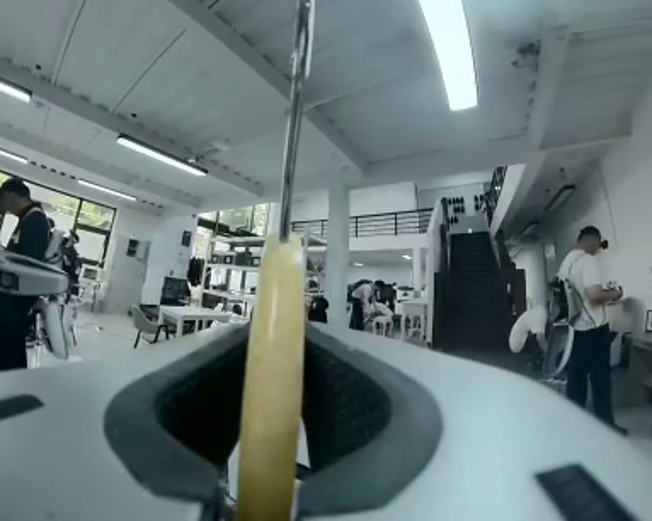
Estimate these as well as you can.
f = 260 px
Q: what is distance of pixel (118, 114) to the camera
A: Around 6.5ft.
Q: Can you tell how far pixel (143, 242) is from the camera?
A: Around 16.8ft.
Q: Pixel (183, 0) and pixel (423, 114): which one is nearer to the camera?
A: Pixel (183, 0).
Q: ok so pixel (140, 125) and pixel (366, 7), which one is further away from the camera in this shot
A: Pixel (140, 125).
